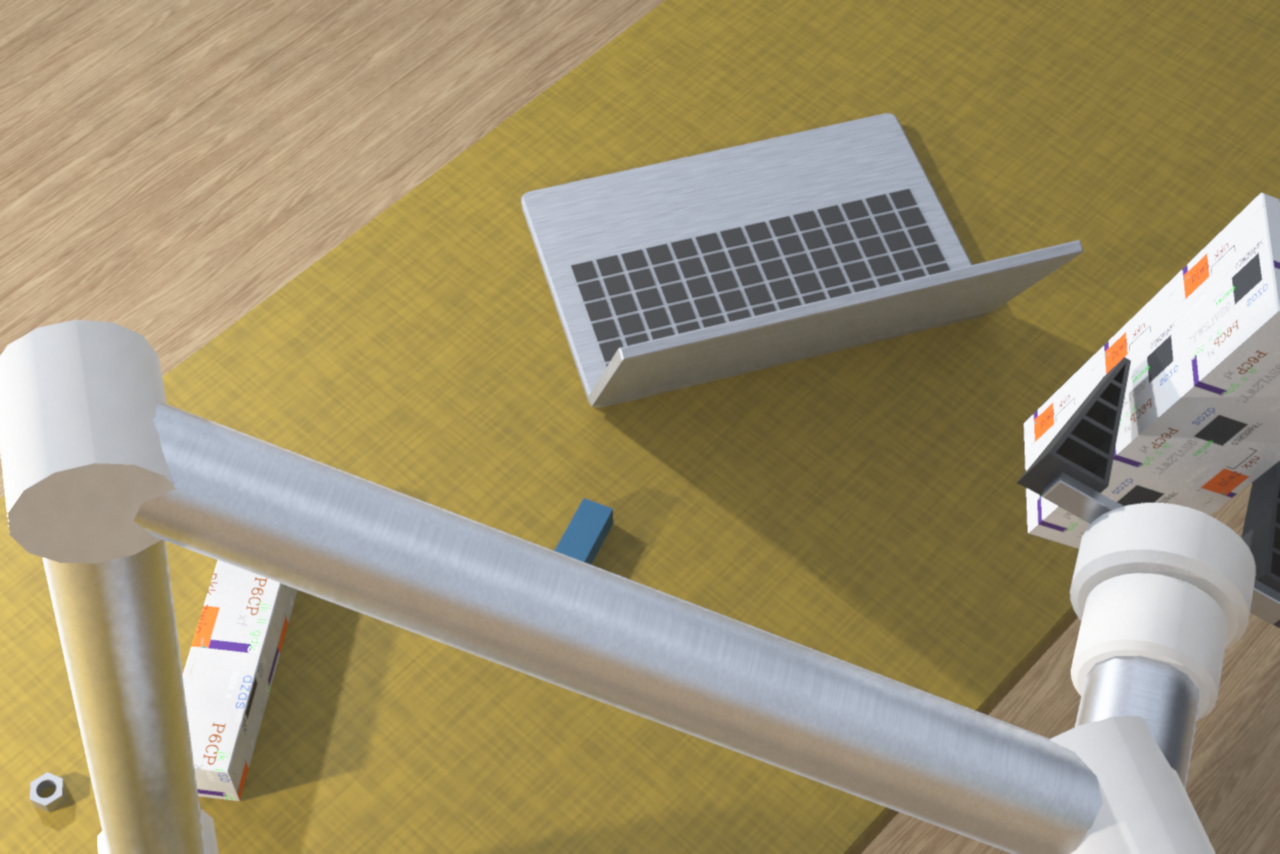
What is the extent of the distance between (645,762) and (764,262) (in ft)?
1.324

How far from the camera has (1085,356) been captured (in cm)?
138.5

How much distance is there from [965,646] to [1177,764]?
0.454m

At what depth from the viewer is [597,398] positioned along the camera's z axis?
1318mm

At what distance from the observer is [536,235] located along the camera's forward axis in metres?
1.440

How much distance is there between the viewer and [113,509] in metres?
0.716

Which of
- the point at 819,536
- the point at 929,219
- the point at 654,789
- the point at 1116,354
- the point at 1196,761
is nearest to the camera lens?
the point at 1116,354

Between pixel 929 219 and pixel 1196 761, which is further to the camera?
pixel 1196 761

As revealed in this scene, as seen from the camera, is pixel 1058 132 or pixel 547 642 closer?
pixel 547 642

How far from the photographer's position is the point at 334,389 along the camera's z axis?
1374mm

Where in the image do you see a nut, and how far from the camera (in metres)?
[44, 784], 1.193 metres

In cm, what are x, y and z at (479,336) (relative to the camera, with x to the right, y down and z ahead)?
(-11.5, -6.5, 140.1)

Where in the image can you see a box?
[233,674]

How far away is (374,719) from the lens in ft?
4.011

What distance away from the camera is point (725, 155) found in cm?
148.6

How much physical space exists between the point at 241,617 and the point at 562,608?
532 mm

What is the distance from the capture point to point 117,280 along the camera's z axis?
2303 mm

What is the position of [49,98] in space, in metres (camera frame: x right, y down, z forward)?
(-0.752, -0.418, 2.481)

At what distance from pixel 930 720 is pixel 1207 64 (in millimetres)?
951
